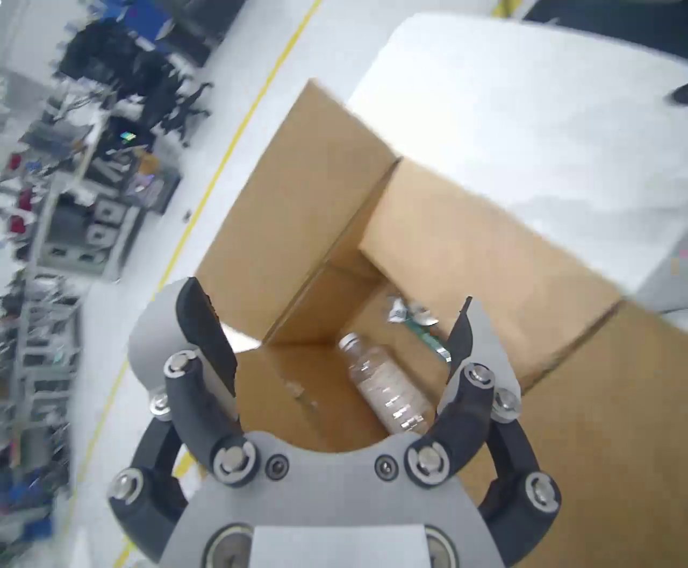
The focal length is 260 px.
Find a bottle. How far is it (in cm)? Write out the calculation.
Position in the image: (390, 393)
Edge pixels: (365, 398), (402, 371)
Size in the image = sqrt((402 - 365)^2 + (398 - 371)^2) = 46 px
Actual size: about 6.7 cm
Depth = focal length * actual size / size in the image = 260 * 6.7 / 46 = 37.9 cm
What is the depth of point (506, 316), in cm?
21.2
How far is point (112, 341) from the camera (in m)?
2.753
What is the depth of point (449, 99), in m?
0.430
